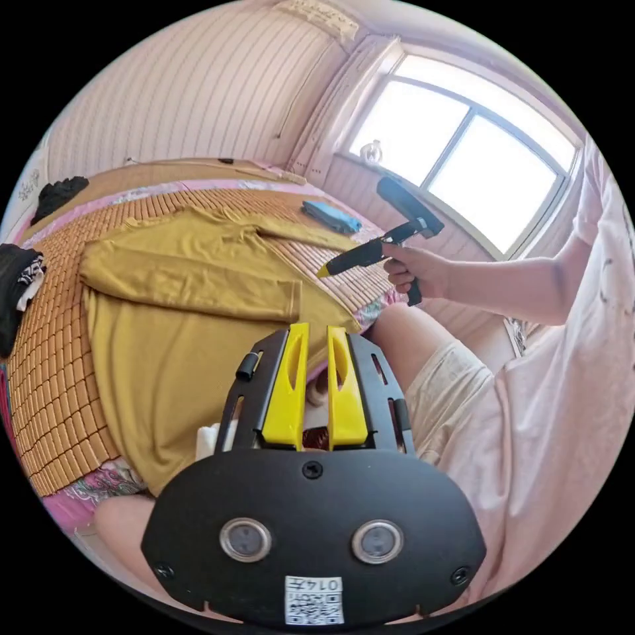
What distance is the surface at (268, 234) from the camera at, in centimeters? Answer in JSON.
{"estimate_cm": 48.1}
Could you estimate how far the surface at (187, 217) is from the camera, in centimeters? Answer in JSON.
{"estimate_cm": 39.1}
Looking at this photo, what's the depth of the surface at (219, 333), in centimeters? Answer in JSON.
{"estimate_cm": 24.8}
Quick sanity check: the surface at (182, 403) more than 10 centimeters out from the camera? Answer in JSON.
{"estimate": true}
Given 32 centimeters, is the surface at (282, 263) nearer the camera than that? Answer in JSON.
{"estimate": false}
